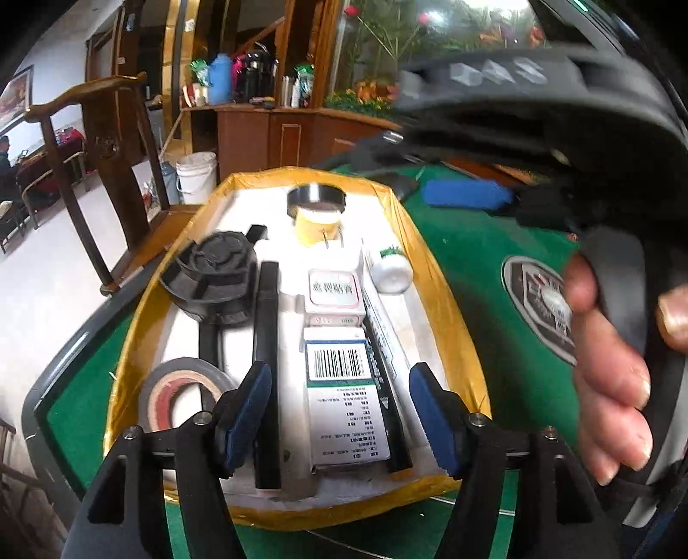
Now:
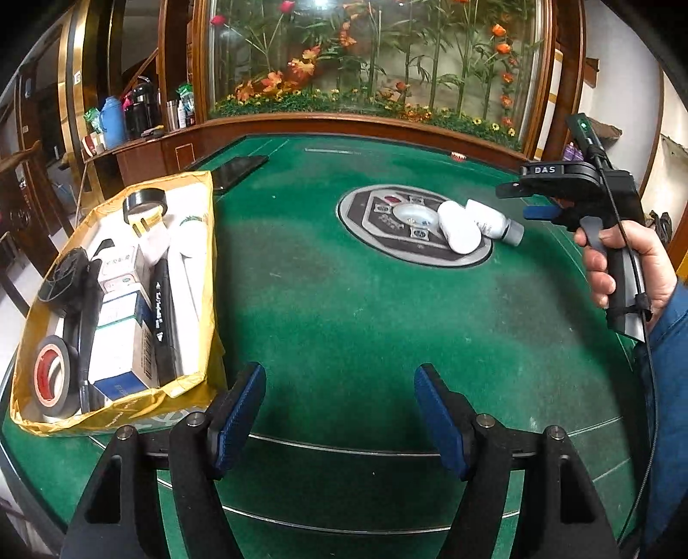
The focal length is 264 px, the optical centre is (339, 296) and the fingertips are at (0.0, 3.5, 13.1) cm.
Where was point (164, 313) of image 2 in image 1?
[382, 369]
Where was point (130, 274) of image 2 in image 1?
[356, 315]
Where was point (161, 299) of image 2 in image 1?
[373, 347]
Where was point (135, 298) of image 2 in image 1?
[364, 351]
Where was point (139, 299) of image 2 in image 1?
[369, 353]
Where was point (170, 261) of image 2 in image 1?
[369, 294]
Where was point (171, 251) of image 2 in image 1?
[367, 279]
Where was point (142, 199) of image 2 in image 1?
[319, 196]
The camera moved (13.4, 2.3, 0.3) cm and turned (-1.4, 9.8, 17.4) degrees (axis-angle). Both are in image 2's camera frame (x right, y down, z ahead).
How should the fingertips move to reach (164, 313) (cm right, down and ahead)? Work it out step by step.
In image 1: (382, 369)
Lens distortion: too large to triangulate
Depth ~ 15.7 cm
Right of the camera ~ -12.4 cm
Down from the camera ~ 1.2 cm
From the fingertips = (right, down, depth) - fingertips = (-12.4, 1.2, 15.7) - (0.0, 3.5, 13.1) = (-12.4, -2.3, 2.6) cm
Would the fingertips close on that exact spot? no
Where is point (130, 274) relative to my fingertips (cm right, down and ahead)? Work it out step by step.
In image 1: (356, 315)
Lens distortion: too large to triangulate
Depth ~ 14.2 cm
Right of the camera ~ -14.6 cm
Down from the camera ~ -1.6 cm
From the fingertips = (right, down, depth) - fingertips = (-14.6, -1.6, 14.2) - (0.0, 3.5, 13.1) = (-14.6, -5.1, 1.1) cm
Would the fingertips close on that exact spot? no
